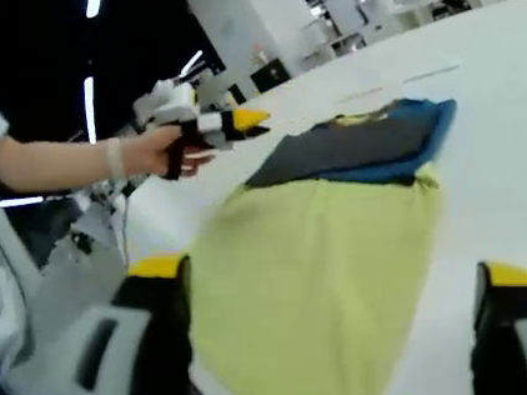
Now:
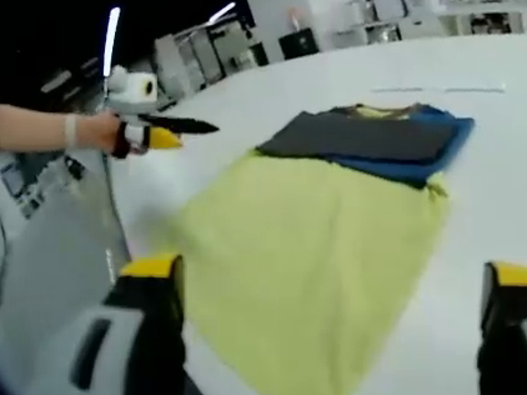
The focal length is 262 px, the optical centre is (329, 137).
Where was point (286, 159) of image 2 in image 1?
[275, 187]
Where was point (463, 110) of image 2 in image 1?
[441, 94]
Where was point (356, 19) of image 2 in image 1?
[320, 39]
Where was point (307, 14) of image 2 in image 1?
[272, 45]
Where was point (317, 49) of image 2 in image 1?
[289, 76]
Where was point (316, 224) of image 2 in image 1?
[314, 243]
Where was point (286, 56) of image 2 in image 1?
[261, 90]
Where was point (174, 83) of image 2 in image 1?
hidden
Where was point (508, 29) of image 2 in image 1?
[469, 8]
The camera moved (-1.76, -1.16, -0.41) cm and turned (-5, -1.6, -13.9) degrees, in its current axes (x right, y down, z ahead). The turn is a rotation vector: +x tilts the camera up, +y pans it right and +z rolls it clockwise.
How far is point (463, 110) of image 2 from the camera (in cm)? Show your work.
Match in image 1: (441, 94)
Lens distortion: too large to triangulate
Depth by eye ~ 37.7 cm
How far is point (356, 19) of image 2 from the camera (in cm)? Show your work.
Match in image 1: (320, 39)
Lens distortion: too large to triangulate
Depth by eye ~ 269.0 cm
